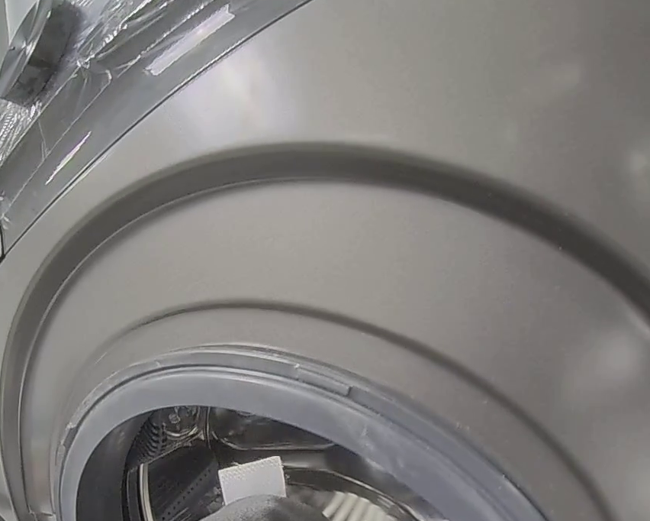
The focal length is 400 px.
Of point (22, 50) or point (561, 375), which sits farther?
point (22, 50)

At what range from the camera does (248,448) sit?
1.552ft

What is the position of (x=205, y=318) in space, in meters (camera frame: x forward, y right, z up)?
(0.150, -0.046, -0.022)

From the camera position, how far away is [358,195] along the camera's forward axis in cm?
12.2

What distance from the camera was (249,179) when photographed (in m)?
0.135

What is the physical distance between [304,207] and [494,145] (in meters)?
0.058

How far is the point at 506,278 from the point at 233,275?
8.9 cm

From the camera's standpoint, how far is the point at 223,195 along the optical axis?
0.140 m

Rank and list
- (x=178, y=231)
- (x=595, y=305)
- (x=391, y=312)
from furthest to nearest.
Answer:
(x=178, y=231), (x=391, y=312), (x=595, y=305)

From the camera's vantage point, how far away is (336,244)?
0.415 feet

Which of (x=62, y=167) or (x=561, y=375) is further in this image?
(x=62, y=167)

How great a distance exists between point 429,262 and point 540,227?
0.102 ft

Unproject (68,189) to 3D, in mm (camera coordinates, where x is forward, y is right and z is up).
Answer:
(163, -115, 39)

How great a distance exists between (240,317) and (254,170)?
0.171ft

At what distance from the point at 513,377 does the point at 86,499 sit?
25.1cm

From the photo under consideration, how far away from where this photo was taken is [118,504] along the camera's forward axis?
22.5 centimetres

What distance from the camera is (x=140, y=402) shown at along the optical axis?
155 millimetres

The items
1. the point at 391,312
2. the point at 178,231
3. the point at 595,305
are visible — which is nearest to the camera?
the point at 595,305

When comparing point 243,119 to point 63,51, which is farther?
point 63,51

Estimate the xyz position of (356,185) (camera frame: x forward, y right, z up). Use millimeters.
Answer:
(121, 10, 22)

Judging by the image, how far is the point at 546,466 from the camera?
0.102 meters

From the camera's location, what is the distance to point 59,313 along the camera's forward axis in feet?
0.604

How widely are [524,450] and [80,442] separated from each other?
0.211m
